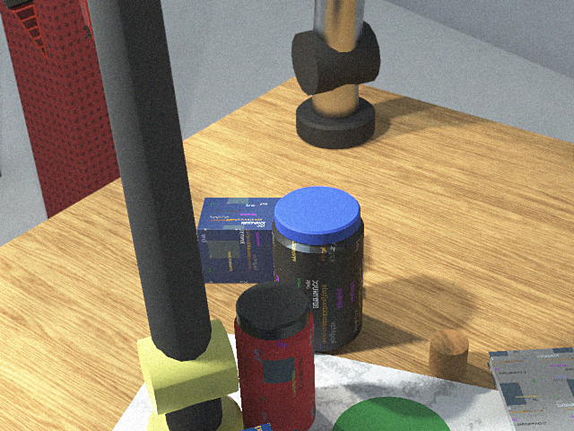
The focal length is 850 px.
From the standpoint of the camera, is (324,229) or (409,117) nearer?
(324,229)

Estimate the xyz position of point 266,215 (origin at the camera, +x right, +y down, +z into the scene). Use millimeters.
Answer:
(-21, 0, 891)

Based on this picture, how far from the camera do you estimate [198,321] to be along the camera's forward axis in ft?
2.085

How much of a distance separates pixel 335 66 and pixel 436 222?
0.247 metres

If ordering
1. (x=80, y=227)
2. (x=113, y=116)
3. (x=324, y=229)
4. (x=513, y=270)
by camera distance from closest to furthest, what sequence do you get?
(x=113, y=116) → (x=324, y=229) → (x=513, y=270) → (x=80, y=227)

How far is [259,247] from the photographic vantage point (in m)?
0.883

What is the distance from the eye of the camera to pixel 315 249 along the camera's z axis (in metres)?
0.745

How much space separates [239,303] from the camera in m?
0.676

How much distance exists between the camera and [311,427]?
73.7 cm

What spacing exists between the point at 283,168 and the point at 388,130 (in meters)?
0.175

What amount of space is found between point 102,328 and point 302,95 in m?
0.565

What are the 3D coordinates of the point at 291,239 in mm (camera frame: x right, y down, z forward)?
(4, 21, 750)

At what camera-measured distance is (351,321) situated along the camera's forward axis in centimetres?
80.3

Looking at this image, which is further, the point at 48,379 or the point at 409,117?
the point at 409,117

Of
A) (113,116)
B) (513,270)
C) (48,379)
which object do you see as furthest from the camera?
(513,270)

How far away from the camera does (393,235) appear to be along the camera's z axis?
38.41 inches

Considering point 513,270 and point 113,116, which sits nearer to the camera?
point 113,116

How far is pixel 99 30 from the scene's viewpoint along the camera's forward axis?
544 millimetres

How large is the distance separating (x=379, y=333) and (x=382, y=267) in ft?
0.356

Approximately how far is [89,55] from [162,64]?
5.589 ft

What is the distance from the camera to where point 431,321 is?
85.0 centimetres

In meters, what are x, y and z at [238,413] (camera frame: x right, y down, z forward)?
(-0.041, 0.165, 0.708)

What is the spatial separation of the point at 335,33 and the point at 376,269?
326mm
